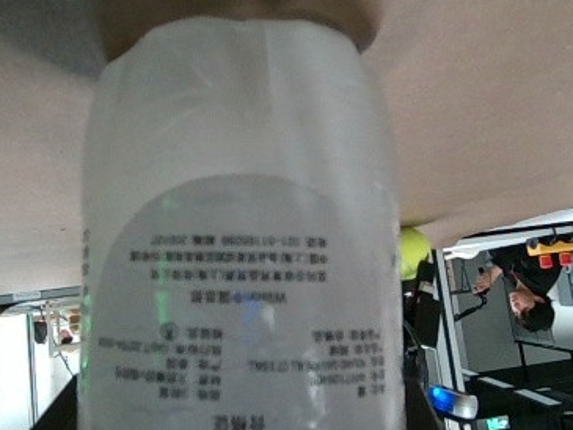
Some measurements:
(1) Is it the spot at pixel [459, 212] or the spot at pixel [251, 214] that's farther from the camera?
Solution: the spot at pixel [459, 212]
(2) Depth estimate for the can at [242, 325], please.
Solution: 104 millimeters
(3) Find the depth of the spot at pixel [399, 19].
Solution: 127 millimeters
